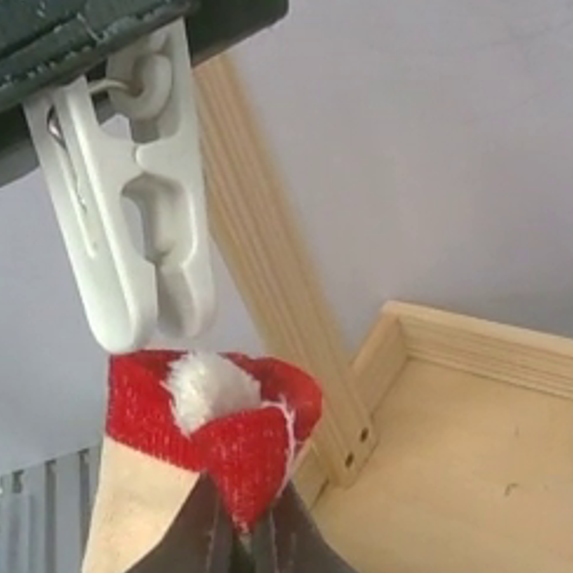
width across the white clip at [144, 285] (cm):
2.2
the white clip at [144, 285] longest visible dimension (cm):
3.7
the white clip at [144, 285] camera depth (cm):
13.0
